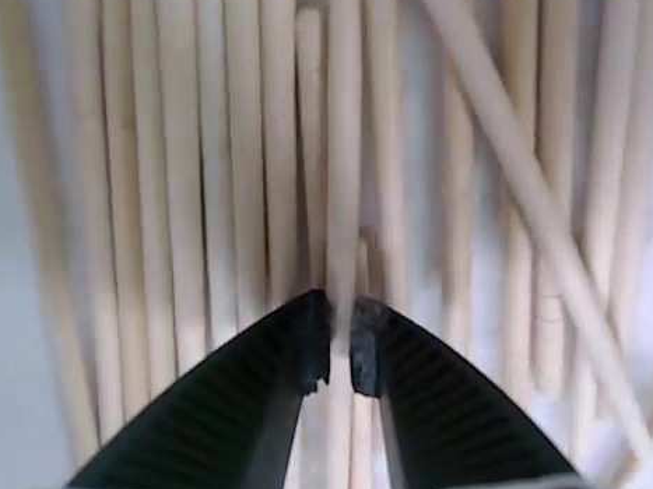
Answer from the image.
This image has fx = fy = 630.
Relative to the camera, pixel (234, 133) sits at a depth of 5.1 inches.
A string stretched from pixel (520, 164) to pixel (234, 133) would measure 2.3 inches.
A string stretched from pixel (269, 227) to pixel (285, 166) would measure 0.6 inches.
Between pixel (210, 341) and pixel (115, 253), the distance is 1.2 inches.
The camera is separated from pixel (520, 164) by 5.1 inches.
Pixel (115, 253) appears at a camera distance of 5.7 inches.
